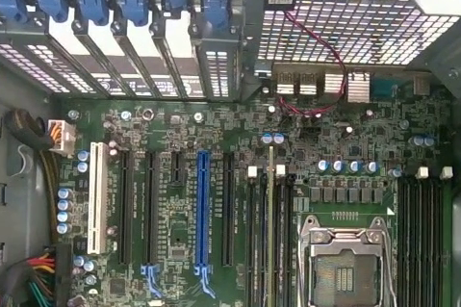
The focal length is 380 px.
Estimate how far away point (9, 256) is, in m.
0.248
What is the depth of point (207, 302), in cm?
30.3
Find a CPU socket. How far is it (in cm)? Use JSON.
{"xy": [344, 286], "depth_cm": 30.5}
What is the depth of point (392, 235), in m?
0.311
